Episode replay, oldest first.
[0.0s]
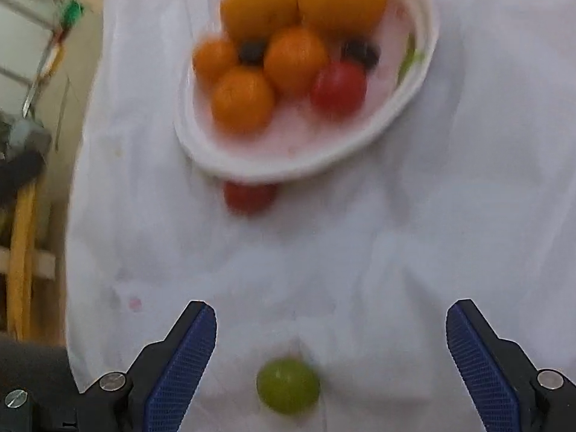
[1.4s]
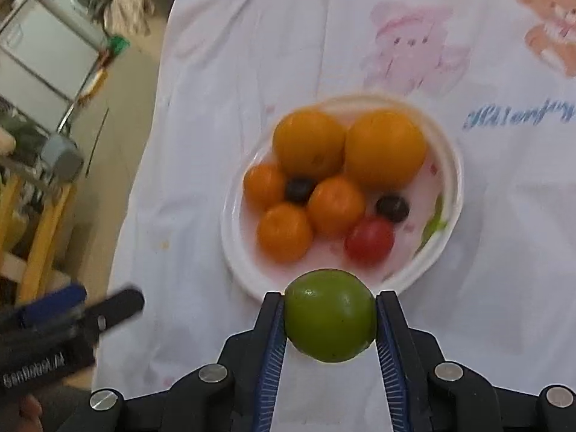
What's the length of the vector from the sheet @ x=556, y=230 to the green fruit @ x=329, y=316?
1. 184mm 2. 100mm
1
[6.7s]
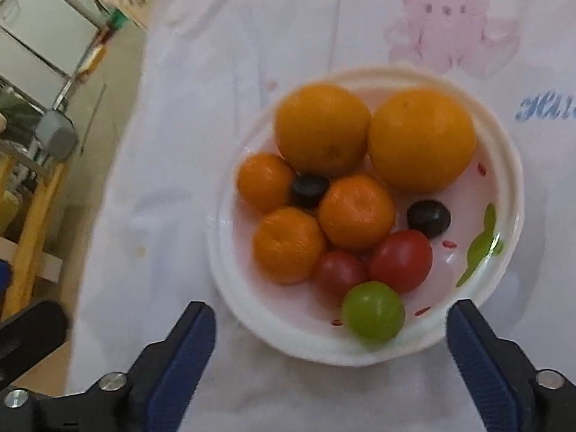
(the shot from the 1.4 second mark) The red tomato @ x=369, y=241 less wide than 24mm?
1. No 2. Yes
1
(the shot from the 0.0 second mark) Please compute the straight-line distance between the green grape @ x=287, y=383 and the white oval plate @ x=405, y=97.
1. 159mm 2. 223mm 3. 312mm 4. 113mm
1
